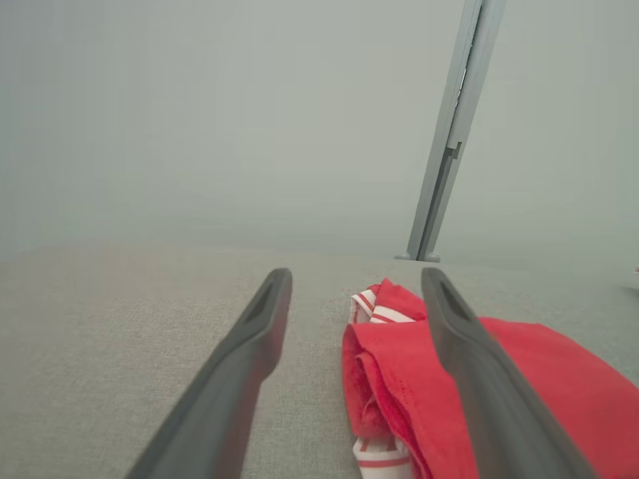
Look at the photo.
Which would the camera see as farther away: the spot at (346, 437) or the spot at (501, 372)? the spot at (346, 437)
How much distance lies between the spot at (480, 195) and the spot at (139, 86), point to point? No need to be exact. about 67 cm
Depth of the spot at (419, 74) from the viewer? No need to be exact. about 59 cm
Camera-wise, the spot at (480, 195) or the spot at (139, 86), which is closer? the spot at (139, 86)
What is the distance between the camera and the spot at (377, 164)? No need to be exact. about 65 cm
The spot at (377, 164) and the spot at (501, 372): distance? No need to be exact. about 62 cm
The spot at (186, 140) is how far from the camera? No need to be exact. about 63 cm
